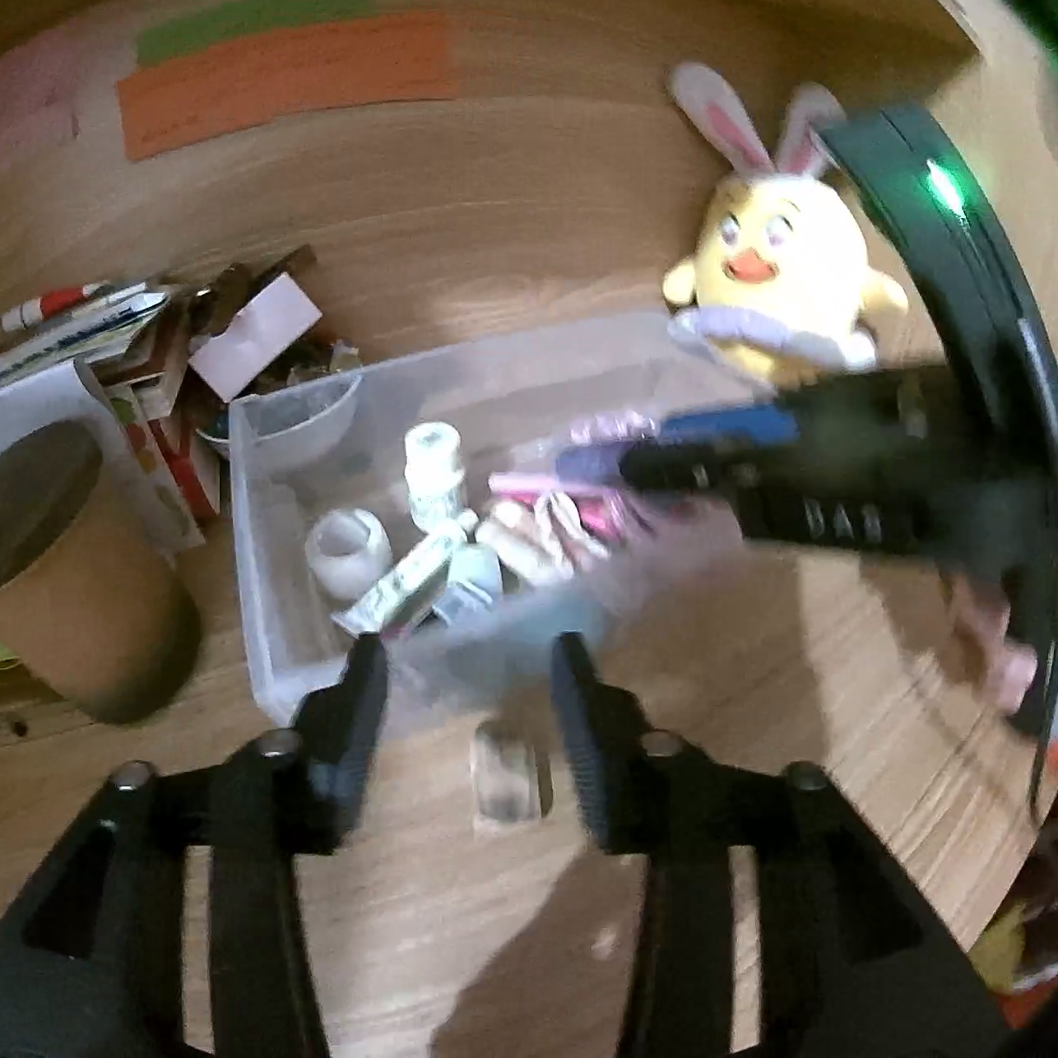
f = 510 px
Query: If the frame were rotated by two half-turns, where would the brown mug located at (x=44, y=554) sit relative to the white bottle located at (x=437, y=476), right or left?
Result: Left.
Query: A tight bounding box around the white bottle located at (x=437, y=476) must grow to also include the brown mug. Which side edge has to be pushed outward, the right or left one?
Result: Left.
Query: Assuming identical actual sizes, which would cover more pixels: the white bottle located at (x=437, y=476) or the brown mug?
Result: The brown mug.
